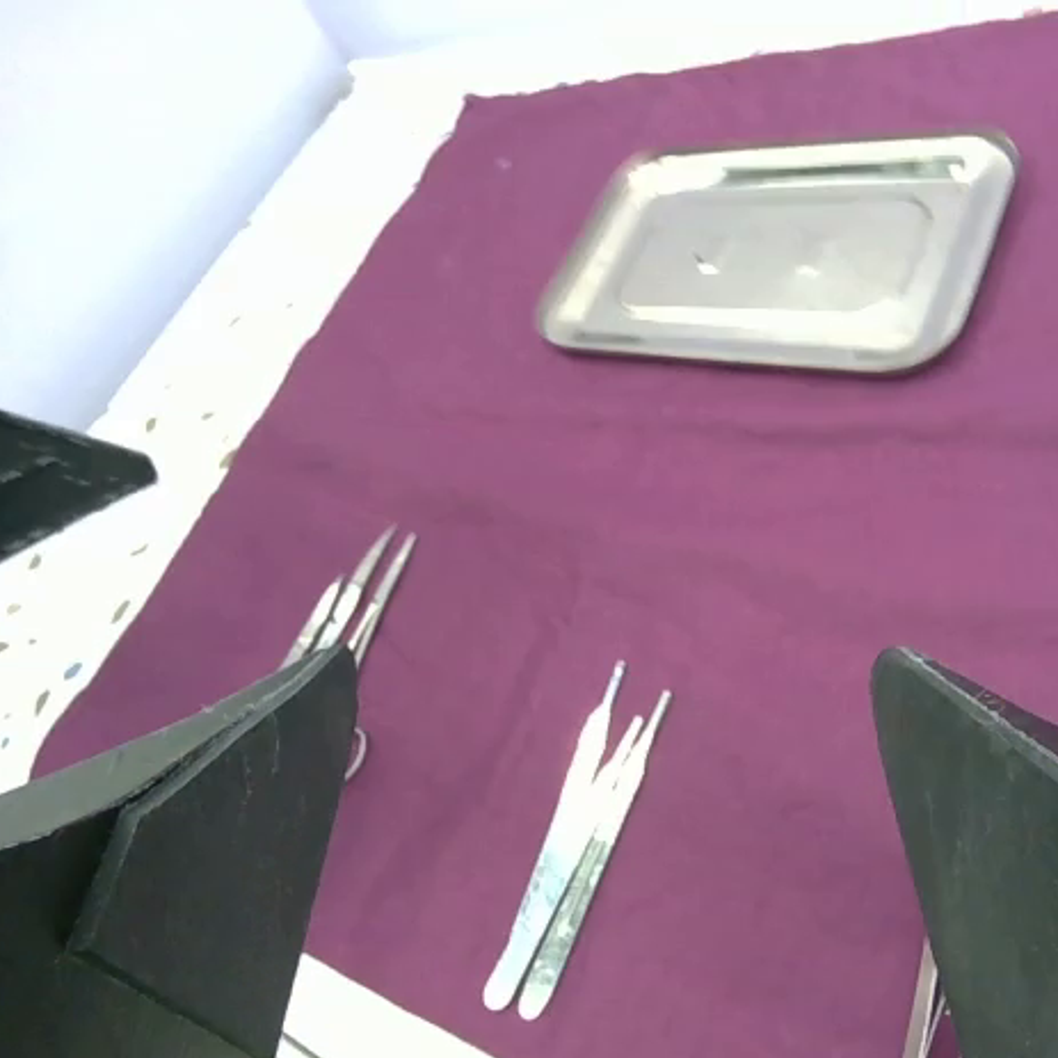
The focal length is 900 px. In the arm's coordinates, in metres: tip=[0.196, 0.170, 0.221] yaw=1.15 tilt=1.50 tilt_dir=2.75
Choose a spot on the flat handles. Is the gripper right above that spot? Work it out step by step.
Flat handles: at (581, 858)
Where the gripper would land: (856, 937)
Gap right in the picture ≈ -0.103 m
Gap up in the picture ≈ 0.038 m
Picture right, in the arm's axes = (cos(yaw), sin(yaw)) = (cos(1.15), sin(1.15)) = (0.408, 0.913)
Picture up, in the arm's axes = (-sin(yaw), cos(yaw)) = (-0.913, 0.408)
Move = gap right * picture right + gap up * picture up = -0.103 * (0.408, 0.913) + 0.038 * (-0.913, 0.408) = (-0.077, -0.079) m
Target = tip + move = (0.196, 0.170) + (-0.077, -0.079) = (0.119, 0.091) m
Length of the move = sqrt((-0.077)^2 + (-0.079)^2) = 0.110 m
Lined up (within 0.02 m)? 0.110 >= 0.02, so no
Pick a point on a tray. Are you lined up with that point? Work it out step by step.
Tray: at (787, 252)
Where the gripper would land: (856, 937)
Gap right in the picture ≈ 0.018 m, after correcting for the viewing angle (in raw pixels, the point is left of the landing spot)
Gap up in the picture ≈ 0.347 m
Picture right, in the arm's axes = (cos(yaw), sin(yaw)) = (cos(1.15), sin(1.15)) = (0.408, 0.913)
Picture up, in the arm's axes = (-sin(yaw), cos(yaw)) = (-0.913, 0.408)
Move = gap right * picture right + gap up * picture up = 0.018 * (0.408, 0.913) + 0.347 * (-0.913, 0.408) = (-0.309, 0.158) m
Target = tip + move = (0.196, 0.170) + (-0.309, 0.158) = (-0.113, 0.328) m
Length of the move = sqrt((-0.309)^2 + 0.158^2) = 0.347 m
Lined up (within 0.02 m)? 0.347 >= 0.02, so no
